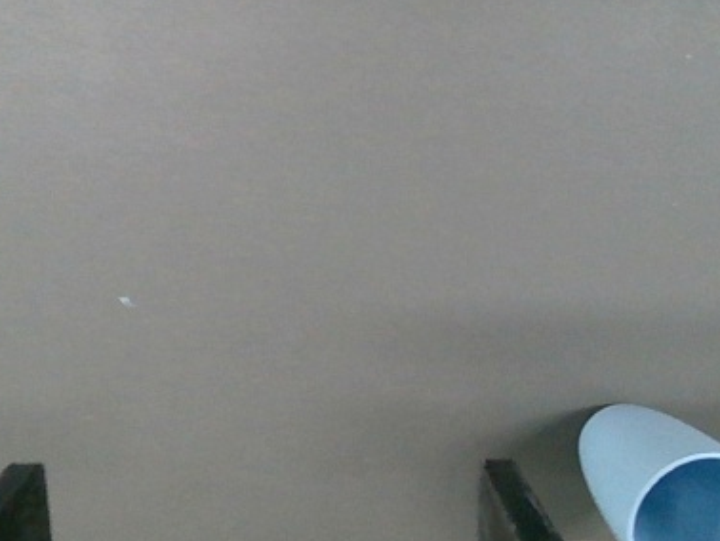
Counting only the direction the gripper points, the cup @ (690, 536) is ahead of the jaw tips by 21.2 cm.
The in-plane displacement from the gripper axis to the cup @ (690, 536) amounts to 20.9 cm to the right and 11.9 cm down.
